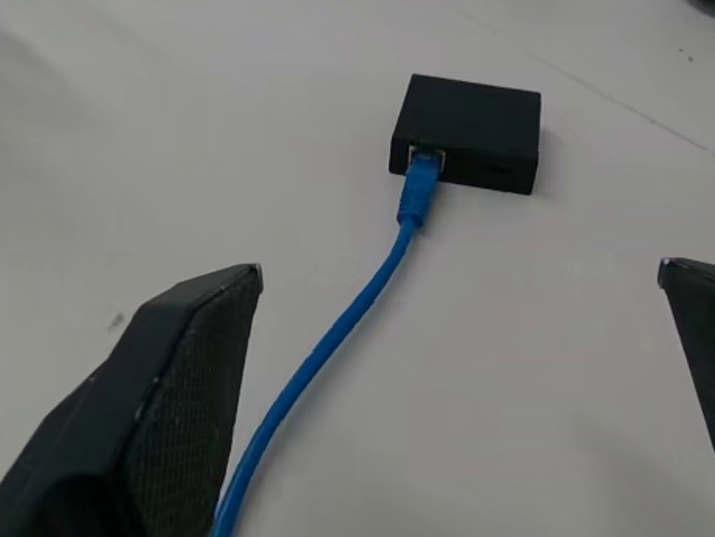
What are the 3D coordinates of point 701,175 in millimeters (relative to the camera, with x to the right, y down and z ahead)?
(145, -39, 247)

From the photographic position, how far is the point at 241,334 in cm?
9.6

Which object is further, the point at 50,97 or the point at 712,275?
the point at 50,97

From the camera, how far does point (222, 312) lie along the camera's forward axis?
3.37 inches

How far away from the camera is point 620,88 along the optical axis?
287mm

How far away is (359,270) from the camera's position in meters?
0.211

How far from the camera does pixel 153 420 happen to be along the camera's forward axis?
0.211 feet

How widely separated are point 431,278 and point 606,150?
0.356 ft

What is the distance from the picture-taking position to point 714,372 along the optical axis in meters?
0.085

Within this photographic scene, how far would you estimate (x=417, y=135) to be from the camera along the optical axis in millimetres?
232

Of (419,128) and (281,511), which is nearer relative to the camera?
(281,511)

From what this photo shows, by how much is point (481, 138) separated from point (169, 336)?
0.183 m

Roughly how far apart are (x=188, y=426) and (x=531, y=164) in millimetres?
185

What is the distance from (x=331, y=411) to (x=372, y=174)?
0.103m

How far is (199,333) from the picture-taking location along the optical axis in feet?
0.250

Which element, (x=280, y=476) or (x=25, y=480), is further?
(x=280, y=476)

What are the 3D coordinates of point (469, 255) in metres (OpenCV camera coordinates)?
(0.040, -0.005, 0.217)

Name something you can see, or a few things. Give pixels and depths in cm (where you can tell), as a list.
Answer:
- blue Ethernet cable (341,330)
- small black box (469,131): 23.5 cm
- plug (419,184): 22.4 cm
